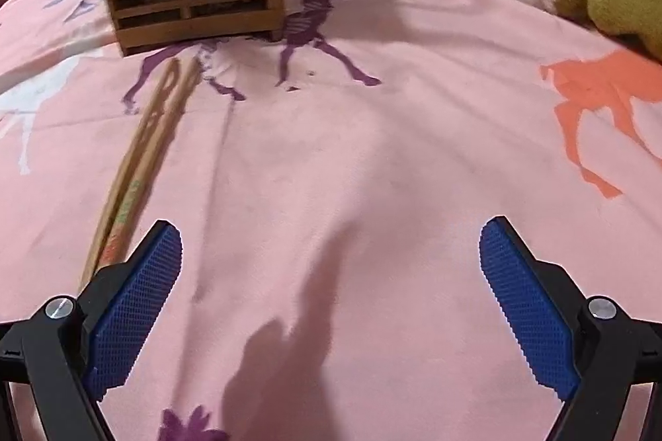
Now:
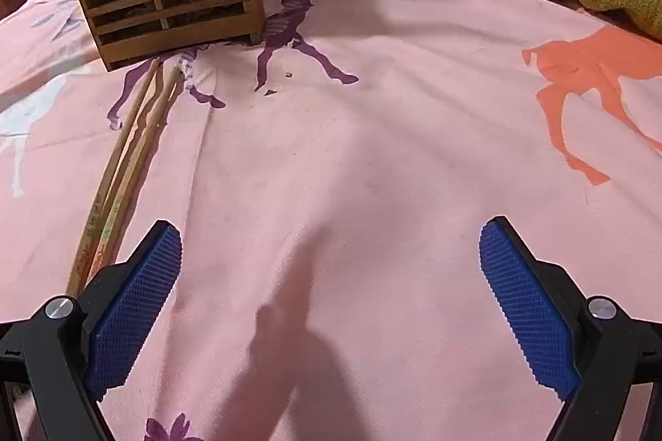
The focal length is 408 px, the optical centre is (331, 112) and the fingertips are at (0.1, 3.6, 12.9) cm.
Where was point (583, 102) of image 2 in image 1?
[597, 119]
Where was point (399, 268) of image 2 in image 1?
[423, 267]
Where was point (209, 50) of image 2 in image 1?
[229, 43]
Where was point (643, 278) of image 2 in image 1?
[652, 289]
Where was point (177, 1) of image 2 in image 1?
out of view
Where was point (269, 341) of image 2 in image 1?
[293, 334]
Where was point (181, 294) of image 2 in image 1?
[202, 283]
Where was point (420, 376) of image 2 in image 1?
[441, 374]
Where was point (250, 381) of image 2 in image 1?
[273, 374]
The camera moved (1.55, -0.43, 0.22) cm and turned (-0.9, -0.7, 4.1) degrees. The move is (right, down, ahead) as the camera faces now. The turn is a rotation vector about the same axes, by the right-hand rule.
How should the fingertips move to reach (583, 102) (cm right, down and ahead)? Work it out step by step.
Match in image 1: (597, 119)
Lens distortion: too large to triangulate
Estimated depth ≈ 19.4 cm
Right of the camera ≈ 13.9 cm
Down from the camera ≈ -0.6 cm
Offset = (right, down, depth) - fingertips = (13.9, -0.6, 19.4) - (0.1, 3.6, 12.9) = (13.8, -4.2, 6.5) cm
Would the fingertips close on that exact spot? no
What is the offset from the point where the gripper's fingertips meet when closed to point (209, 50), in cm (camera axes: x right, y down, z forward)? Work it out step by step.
Match in image 1: (229, 43)
Lens distortion: too large to triangulate
Estimated depth ≈ 30.2 cm
Right of the camera ≈ -9.4 cm
Down from the camera ≈ -4.8 cm
Offset = (right, down, depth) - fingertips = (-9.4, -4.8, 30.2) - (0.1, 3.6, 12.9) = (-9.5, -8.4, 17.3) cm
Would the fingertips close on that exact spot? no
